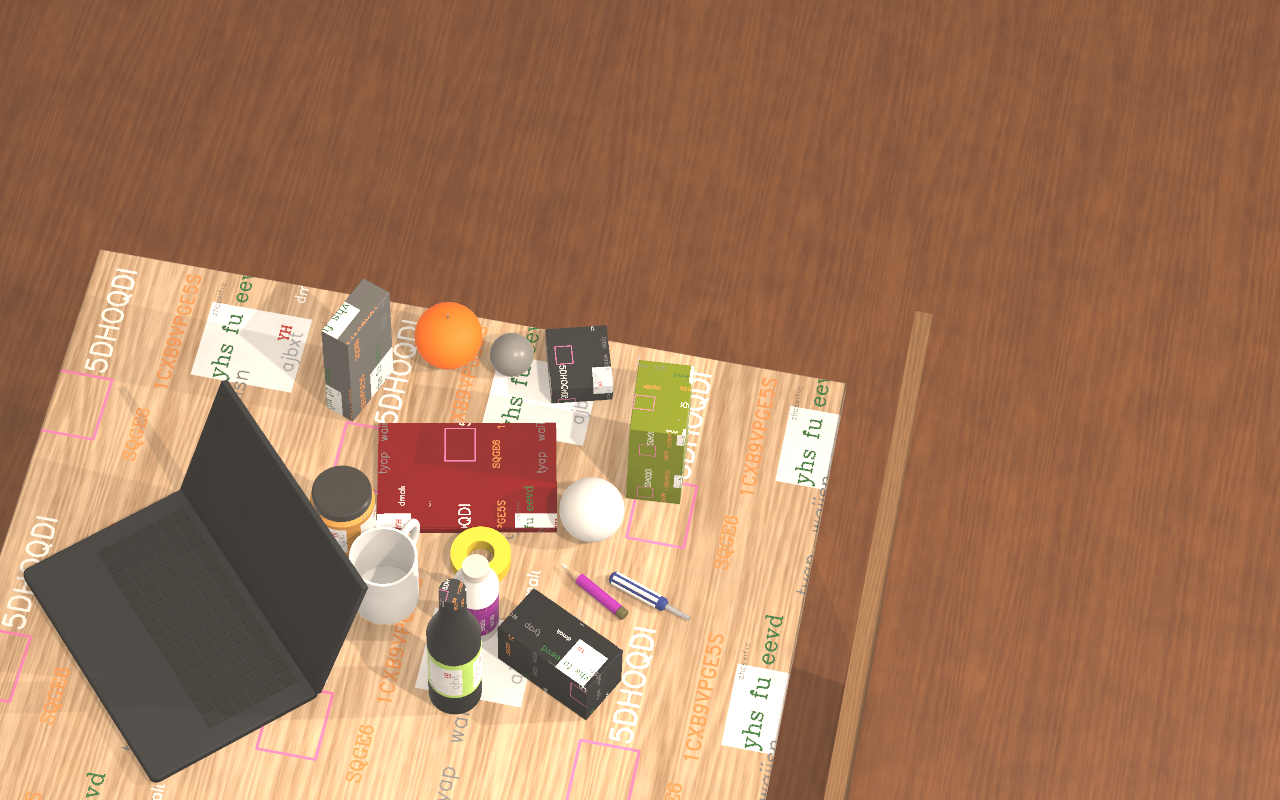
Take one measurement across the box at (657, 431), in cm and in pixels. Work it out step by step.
True size ≈ 6.5 cm
Edges: (630, 428), (688, 435)
Size in the image = √((688 - 630)² + (435 - 428)²) = 58 px
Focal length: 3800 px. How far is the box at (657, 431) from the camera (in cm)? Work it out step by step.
Depth = focal length · true size / size in the image = 3800 · 6.5 / 58 = 425.9 cm
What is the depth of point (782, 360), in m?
5.43
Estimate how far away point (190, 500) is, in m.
4.37
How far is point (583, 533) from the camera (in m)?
4.33
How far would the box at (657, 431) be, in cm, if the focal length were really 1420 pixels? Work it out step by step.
Depth = focal length · true size / size in the image = 1420 · 6.5 / 58 = 159.1 cm
